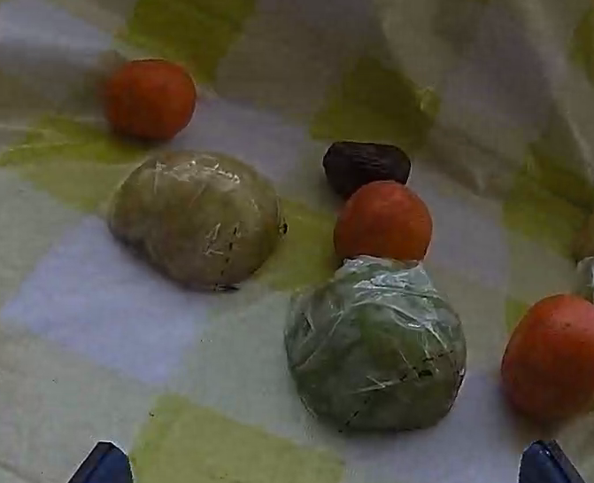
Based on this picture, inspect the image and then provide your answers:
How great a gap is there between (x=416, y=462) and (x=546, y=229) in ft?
0.603

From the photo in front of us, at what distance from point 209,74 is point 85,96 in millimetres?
68

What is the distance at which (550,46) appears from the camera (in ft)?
0.871

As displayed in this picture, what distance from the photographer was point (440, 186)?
285 millimetres

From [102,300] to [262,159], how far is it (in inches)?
4.48

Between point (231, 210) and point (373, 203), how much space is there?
52mm

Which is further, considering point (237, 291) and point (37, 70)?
point (37, 70)

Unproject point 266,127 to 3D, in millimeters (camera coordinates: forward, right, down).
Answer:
(275, -16, -58)

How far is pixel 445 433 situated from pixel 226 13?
22.8cm

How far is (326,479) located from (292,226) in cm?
11.0

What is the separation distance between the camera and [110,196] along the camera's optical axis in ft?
0.675

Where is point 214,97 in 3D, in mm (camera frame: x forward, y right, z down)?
(276, -43, -75)

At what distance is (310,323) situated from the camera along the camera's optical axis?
16.7cm

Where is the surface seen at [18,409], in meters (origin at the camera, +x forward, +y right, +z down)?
(0.129, -0.076, 0.043)

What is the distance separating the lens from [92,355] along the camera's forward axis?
0.492 ft

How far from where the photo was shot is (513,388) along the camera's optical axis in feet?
0.577

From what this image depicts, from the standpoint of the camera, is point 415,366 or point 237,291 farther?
point 237,291

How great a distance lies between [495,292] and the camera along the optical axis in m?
0.234

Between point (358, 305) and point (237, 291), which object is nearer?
point (358, 305)

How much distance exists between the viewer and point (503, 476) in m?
0.158

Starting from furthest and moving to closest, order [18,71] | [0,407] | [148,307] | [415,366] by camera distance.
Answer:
1. [18,71]
2. [148,307]
3. [415,366]
4. [0,407]

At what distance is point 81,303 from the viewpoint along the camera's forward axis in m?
0.163

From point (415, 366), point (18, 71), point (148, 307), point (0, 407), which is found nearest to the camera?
point (0, 407)
